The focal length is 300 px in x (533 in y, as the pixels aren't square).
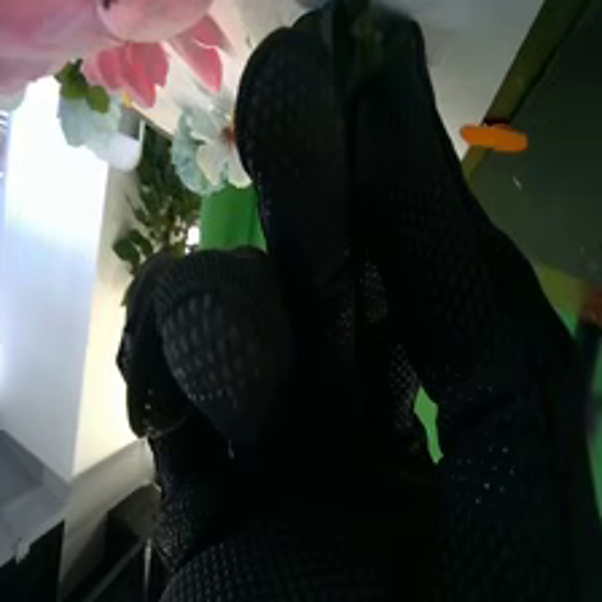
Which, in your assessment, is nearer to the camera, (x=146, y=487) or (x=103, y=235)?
(x=103, y=235)

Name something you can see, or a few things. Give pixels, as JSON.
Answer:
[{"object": "pink flower", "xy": [162, 57]}, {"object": "pale flower", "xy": [208, 149]}]

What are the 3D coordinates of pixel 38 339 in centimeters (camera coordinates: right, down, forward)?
(-242.8, 21.2, 275.7)

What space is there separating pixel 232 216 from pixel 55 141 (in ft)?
8.068

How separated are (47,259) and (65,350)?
496 millimetres

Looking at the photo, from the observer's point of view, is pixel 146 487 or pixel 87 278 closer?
pixel 87 278

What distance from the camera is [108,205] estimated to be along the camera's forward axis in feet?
8.831

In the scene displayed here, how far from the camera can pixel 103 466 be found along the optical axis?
307.4 centimetres

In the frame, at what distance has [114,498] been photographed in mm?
3262

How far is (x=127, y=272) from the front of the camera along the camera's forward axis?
9.780 ft

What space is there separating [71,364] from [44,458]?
586 millimetres

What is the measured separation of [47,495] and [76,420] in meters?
0.529

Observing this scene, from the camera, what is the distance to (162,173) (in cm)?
283.6

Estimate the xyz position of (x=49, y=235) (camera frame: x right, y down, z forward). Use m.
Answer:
(-2.287, -0.323, 2.707)

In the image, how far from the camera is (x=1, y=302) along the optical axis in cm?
281.1

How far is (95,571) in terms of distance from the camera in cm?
312.2

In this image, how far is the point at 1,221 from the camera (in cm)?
278.4
